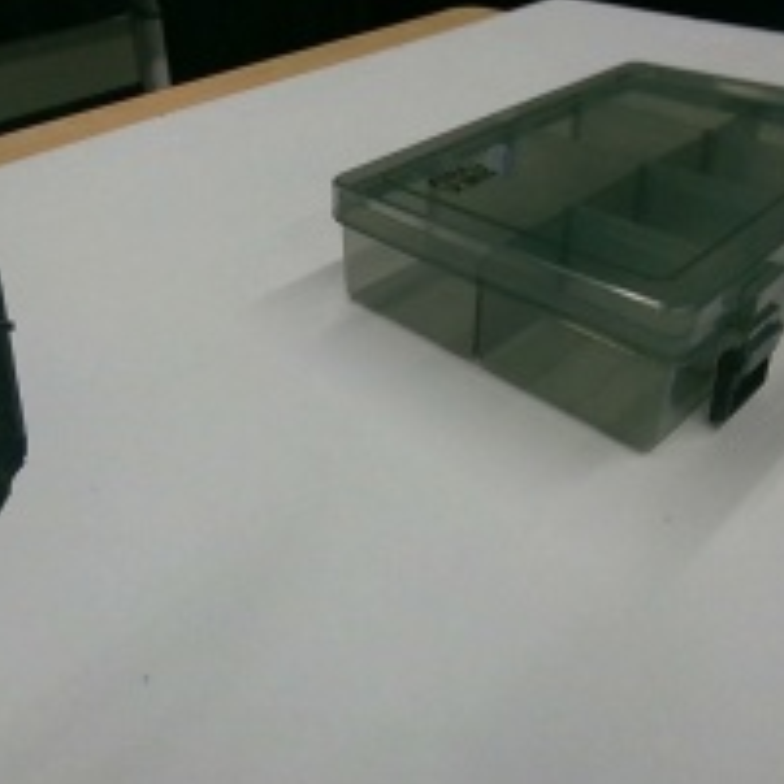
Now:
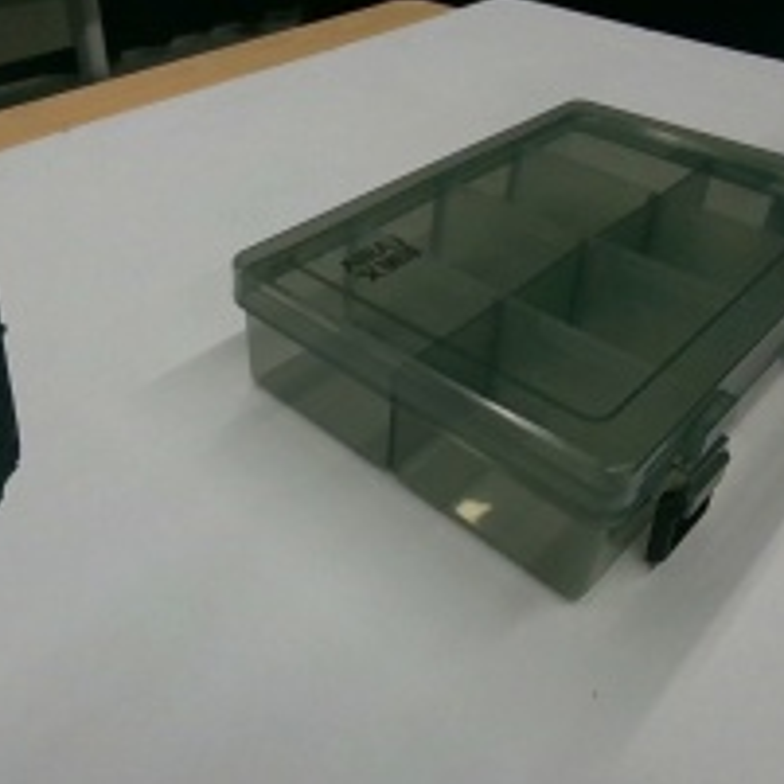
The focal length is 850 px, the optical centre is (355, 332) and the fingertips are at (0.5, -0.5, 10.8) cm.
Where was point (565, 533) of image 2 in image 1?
[637, 399]
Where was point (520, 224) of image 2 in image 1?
[586, 154]
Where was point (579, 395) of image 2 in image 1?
[644, 265]
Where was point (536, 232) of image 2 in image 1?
[601, 159]
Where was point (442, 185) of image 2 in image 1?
[514, 128]
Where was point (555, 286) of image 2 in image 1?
[620, 198]
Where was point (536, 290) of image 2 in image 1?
[602, 200]
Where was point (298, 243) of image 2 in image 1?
[391, 169]
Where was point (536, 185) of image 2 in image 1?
[598, 128]
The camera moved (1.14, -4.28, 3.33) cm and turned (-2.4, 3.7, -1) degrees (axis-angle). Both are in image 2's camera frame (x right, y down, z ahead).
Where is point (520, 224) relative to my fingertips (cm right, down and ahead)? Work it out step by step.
Same point in image 1: (586, 154)
Lens distortion: small
Without the rotation = (586, 154) rotated by (2.4, -3.7, 1) degrees = (533, 123)
Shift in y = 123 − 224 = -101 px
Pixels from centre = 123 − 332 = -209 px
Depth = (focal length × move down − pixels from centre × move ahead) ÷ shift = (850 × (-4.28) − (-209) × 3.33) ÷ (-101) = (-3638 − (-695.97)) ÷ (-101) = -2942.03 ÷ (-101) = 29.1 cm
Right of the camera = (x − centre x) × depth ÷ focal length = (520 − 355) × 29.1 ÷ 850 = 5.6 cm
Down from the camera = (y − centre y) × depth ÷ focal length = (224 − 332) × 29.1 ÷ 850 = -3.7 cm
Offset = (right, down, depth) − fingertips = (5.6, -3.7, 29.1) − (0.5, -0.5, 10.8) = (5.1, -3.2, 18.3) cm
Between the fingers? no
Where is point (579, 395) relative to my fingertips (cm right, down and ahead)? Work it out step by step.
Same point in image 1: (644, 265)
Lens distortion: small
Without the rotation = (644, 265) rotated by (2.4, -3.7, 1) degrees = (586, 235)
Shift in y = 235 − 395 = -160 px
Pixels from centre = 235 − 332 = -97 px
Depth = (focal length × move down − pixels from centre × move ahead) ÷ shift = (850 × (-4.28) − (-97) × 3.33) ÷ (-160) = (-3638 − (-323.01)) ÷ (-160) = -3314.99 ÷ (-160) = 20.7 cm
Right of the camera = (x − centre x) × depth ÷ focal length = (579 − 355) × 20.7 ÷ 850 = 5.5 cm
Down from the camera = (y − centre y) × depth ÷ focal length = (395 − 332) × 20.7 ÷ 850 = 1.5 cm
Offset = (right, down, depth) − fingertips = (5.5, 1.5, 20.7) − (0.5, -0.5, 10.8) = (5.0, 2.0, 9.9) cm
Between the fingers? no
